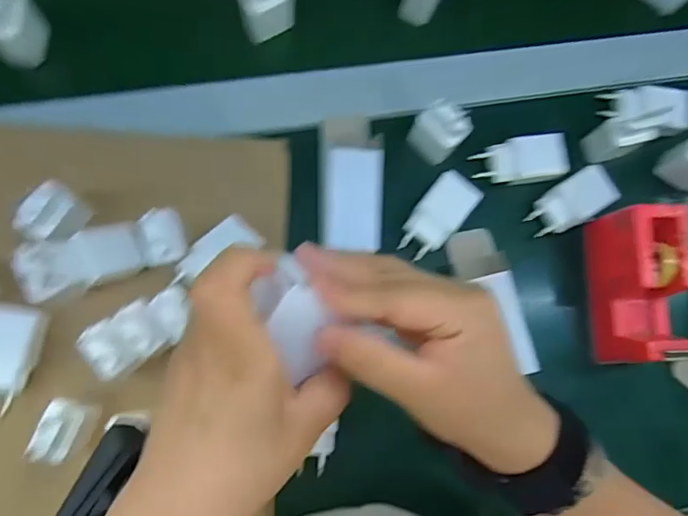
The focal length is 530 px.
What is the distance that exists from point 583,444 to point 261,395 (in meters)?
0.157

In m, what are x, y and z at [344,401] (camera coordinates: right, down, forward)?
(0.000, 0.068, 0.247)

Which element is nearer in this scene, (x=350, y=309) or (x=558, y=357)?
(x=350, y=309)

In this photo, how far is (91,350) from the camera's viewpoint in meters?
0.379

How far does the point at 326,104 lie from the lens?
50.2 cm

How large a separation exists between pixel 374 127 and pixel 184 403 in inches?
13.79

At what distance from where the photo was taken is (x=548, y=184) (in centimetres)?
48.9

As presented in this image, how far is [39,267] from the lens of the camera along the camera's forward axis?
387 millimetres

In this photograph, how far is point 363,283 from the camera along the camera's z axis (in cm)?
23.1

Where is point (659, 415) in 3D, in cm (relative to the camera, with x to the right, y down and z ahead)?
(29.4, 14.7, 48.5)

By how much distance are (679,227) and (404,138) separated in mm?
242

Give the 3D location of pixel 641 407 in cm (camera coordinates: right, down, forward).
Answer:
(27.6, 13.9, 48.3)

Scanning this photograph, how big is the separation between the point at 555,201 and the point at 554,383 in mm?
172

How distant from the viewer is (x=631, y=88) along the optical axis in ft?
1.719

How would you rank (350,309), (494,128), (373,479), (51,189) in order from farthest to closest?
(494,128)
(373,479)
(51,189)
(350,309)

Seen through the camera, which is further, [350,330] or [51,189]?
[51,189]

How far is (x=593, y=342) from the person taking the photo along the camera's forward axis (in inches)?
19.23

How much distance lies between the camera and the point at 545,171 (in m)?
0.483

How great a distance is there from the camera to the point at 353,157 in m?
0.464

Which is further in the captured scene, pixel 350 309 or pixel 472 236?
pixel 472 236

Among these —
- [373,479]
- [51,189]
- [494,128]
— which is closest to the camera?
[51,189]

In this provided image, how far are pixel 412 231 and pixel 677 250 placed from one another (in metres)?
0.216

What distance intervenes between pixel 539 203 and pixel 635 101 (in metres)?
0.141
